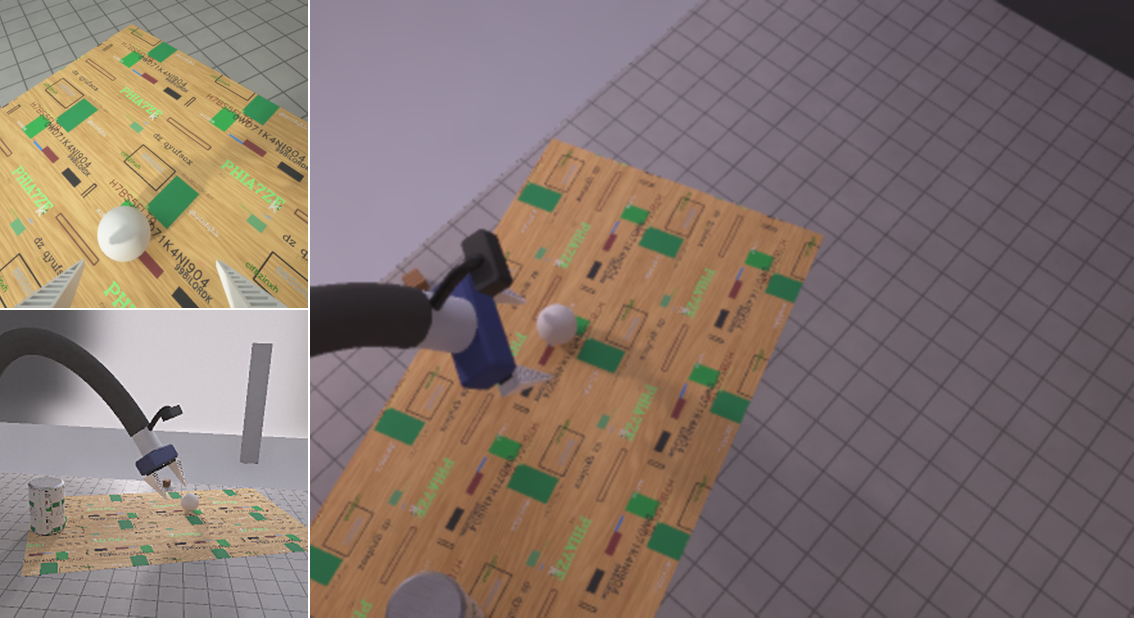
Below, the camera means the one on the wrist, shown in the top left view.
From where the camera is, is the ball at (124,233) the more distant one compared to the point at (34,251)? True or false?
false
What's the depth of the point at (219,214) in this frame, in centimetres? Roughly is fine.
23 centimetres
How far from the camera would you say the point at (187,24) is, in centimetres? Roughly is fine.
39 centimetres
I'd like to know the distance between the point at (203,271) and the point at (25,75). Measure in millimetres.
350 millimetres
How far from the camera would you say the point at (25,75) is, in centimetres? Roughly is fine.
35 centimetres
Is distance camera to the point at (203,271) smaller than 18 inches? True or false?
true
